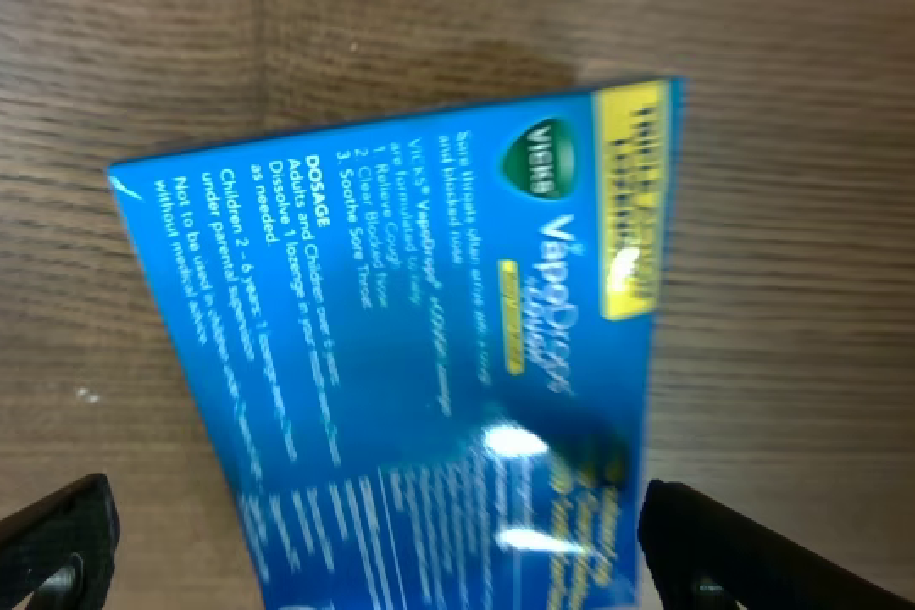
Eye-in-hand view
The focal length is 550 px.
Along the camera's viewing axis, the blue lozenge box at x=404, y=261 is 8 cm out.
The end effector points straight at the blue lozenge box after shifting 0 cm to the right and 4 cm up.
